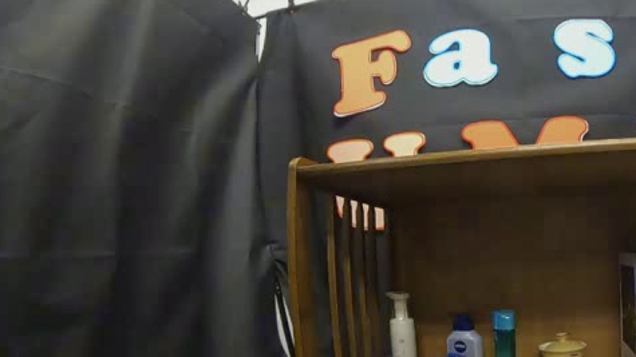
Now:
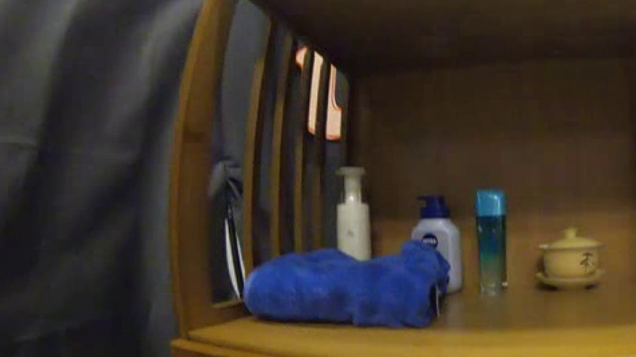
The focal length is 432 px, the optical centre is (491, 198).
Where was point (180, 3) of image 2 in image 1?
[215, 92]
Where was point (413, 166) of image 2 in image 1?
[442, 279]
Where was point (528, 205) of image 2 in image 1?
[532, 312]
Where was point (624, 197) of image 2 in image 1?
[606, 305]
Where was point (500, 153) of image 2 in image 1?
[511, 272]
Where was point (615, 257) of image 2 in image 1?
[596, 351]
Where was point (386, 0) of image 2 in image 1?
[420, 177]
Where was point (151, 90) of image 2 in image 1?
[198, 185]
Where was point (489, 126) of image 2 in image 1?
[502, 251]
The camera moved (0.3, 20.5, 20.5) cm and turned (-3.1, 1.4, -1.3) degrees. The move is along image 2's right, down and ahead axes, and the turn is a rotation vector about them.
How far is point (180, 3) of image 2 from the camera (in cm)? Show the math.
Match in image 1: (215, 92)
Lens distortion: too large to triangulate
Depth ≈ 90.9 cm
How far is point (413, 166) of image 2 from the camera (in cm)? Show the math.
Match in image 1: (442, 279)
Lens distortion: too large to triangulate
Depth ≈ 67.7 cm
